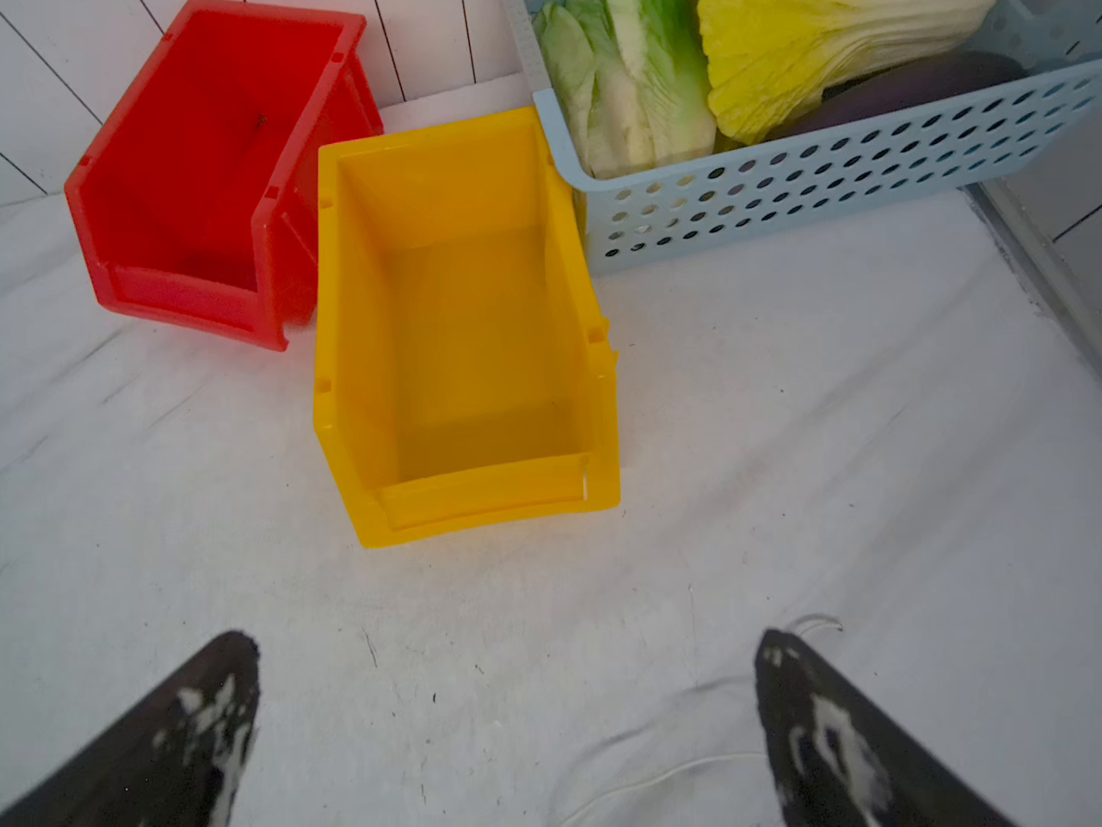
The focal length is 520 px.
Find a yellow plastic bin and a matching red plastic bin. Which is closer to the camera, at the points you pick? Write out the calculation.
Yellow plastic bin: at (463, 395), depth ≈ 28.6 cm
Matching red plastic bin: at (191, 187), depth ≈ 33.7 cm
Comparison: 28.6 < 33.7
Answer: yellow plastic bin
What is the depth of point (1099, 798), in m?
0.202
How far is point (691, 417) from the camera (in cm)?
27.3
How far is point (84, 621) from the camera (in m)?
0.260
